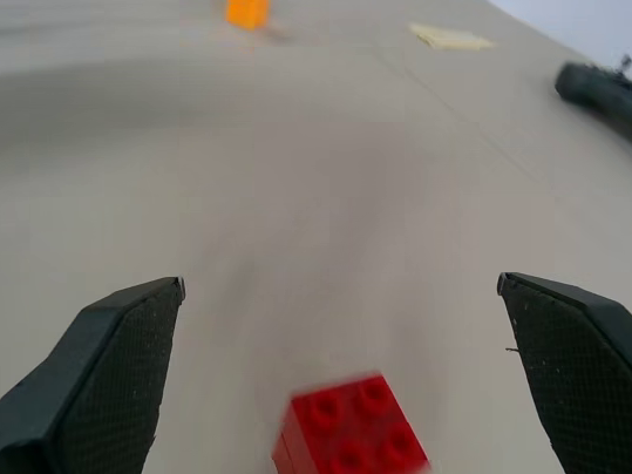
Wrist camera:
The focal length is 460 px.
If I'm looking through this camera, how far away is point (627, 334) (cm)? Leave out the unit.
6.8
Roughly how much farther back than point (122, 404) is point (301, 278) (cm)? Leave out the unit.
14.4
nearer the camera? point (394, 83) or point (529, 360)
point (529, 360)
